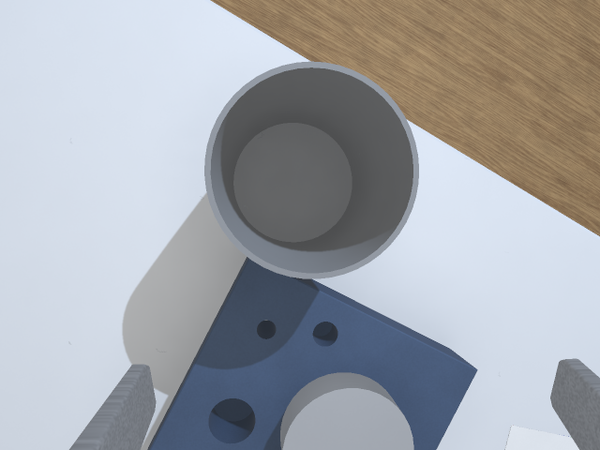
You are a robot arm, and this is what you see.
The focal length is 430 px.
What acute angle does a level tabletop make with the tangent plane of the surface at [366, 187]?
87°

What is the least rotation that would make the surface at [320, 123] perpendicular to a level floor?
3°

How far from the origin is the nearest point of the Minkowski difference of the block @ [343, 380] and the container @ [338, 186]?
0.2 inches

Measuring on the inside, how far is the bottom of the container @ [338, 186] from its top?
2.8 inches

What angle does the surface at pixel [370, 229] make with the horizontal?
89°

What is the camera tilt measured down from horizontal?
84°

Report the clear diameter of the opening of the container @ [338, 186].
2.2 inches

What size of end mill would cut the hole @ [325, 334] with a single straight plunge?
0.4 inches

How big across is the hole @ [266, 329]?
0.3 inches

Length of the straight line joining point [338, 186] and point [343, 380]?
3.2 inches

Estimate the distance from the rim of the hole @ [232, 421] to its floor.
0.7 inches

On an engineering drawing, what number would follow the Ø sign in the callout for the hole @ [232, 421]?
0.7 inches

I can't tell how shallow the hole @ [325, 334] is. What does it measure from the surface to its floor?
0.5 inches

